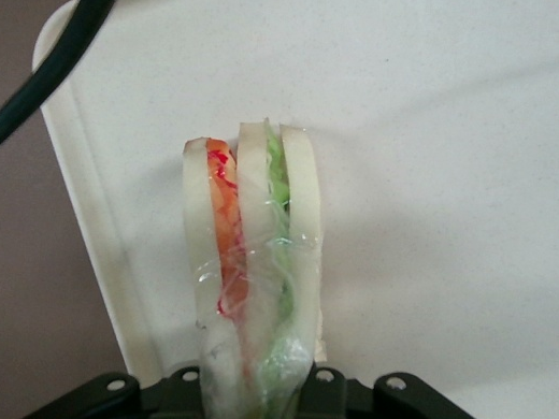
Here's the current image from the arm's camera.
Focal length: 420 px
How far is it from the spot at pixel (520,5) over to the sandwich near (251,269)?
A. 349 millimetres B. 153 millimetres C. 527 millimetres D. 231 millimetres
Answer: B.
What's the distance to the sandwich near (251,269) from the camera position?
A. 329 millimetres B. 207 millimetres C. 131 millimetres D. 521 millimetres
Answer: C.
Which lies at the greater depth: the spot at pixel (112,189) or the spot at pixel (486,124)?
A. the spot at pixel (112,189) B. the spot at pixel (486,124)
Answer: A.
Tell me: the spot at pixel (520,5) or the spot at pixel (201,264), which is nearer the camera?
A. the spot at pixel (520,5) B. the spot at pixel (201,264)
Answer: B.
